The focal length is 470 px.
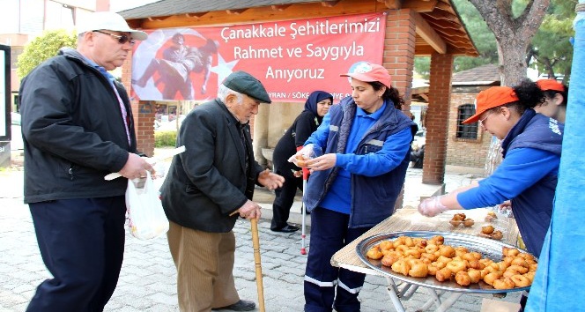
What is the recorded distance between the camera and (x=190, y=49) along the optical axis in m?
7.57

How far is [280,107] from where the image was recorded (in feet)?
30.2

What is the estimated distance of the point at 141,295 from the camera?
158 inches

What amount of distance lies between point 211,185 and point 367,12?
13.4 ft

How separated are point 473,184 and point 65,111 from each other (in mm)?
2296

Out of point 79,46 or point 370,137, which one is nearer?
point 79,46

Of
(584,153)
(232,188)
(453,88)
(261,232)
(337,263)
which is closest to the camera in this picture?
(584,153)

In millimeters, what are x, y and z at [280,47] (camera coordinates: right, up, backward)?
(-172, 1573, -6773)

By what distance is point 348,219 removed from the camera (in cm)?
331

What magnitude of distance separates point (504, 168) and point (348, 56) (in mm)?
4220

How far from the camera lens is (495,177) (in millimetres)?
2264

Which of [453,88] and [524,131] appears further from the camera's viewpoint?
[453,88]

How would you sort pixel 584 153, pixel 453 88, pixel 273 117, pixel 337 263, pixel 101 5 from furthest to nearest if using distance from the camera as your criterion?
pixel 101 5
pixel 453 88
pixel 273 117
pixel 337 263
pixel 584 153

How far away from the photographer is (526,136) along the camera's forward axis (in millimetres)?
2229

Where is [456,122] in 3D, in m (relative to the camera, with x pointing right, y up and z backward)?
(6.66, 1.38, -19.00)

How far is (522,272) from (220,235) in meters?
1.95

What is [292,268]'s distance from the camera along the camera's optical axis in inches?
196

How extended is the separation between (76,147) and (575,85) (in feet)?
6.85

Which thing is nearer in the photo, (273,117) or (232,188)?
(232,188)

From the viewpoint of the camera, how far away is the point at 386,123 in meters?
3.12

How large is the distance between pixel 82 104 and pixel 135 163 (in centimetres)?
40

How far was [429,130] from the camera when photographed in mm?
10547

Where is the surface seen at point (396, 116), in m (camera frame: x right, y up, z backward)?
(0.70, 0.26, -3.15)
